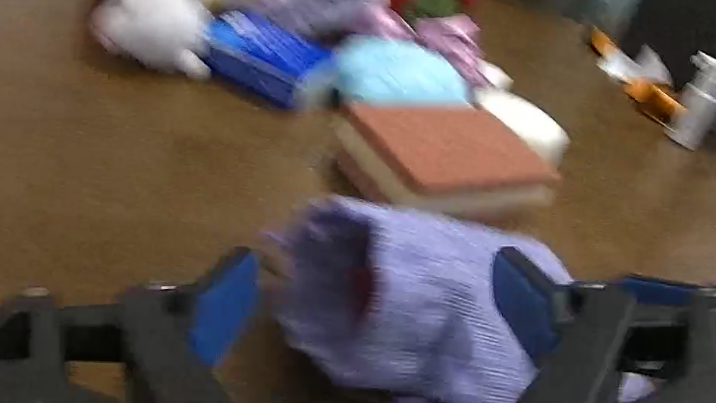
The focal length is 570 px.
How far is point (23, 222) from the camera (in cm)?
17.7
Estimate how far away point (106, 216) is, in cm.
19.8
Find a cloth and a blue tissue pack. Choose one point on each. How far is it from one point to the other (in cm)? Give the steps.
Cloth: pixel (378, 69), depth ≈ 34.4 cm
Blue tissue pack: pixel (251, 52), depth ≈ 31.7 cm
Difference across the image ≈ 7.2 cm
Depth difference = 34.4 − 31.7 = 2.7 cm
Total distance = √(difference across the image² + depth difference²) = √(7.2² + 2.7²) = 7.7 cm
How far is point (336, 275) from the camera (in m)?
0.17
